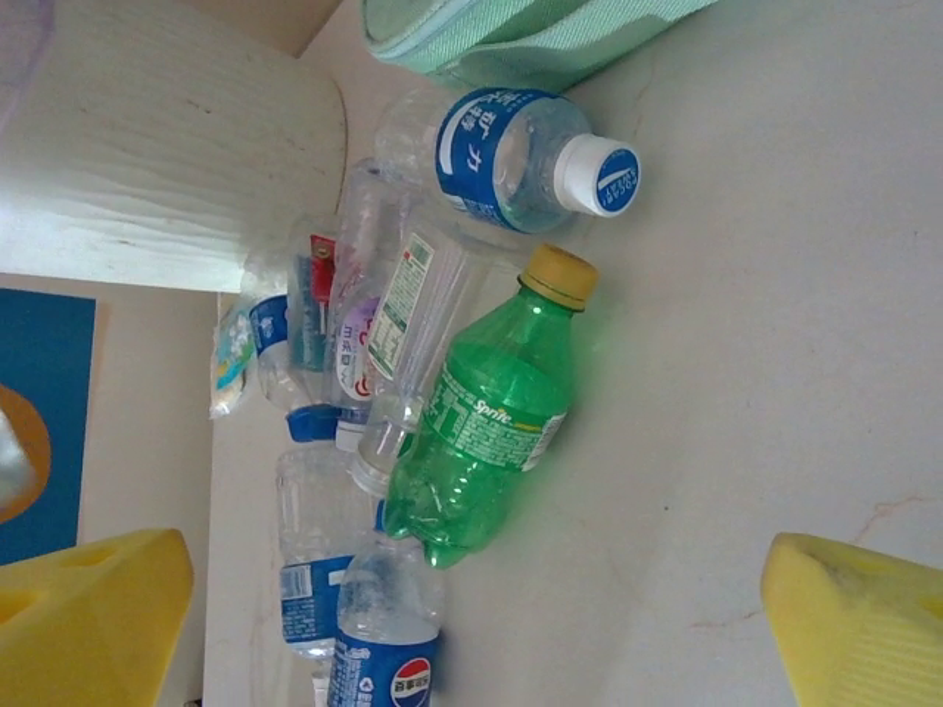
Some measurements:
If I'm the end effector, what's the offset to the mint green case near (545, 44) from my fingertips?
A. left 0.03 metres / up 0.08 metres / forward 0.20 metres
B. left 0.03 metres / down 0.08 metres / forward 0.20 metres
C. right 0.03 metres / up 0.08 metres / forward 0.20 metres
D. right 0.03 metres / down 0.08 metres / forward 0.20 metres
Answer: C.
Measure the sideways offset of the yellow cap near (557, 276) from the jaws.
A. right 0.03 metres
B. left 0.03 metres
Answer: A.
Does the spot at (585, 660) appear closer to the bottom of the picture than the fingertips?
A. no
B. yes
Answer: B.
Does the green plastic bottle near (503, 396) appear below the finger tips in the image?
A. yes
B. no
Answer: B.
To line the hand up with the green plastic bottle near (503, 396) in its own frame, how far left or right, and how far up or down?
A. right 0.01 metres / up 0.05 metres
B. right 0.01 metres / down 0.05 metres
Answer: B.
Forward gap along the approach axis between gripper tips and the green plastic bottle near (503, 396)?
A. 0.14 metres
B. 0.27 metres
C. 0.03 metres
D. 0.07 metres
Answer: A.
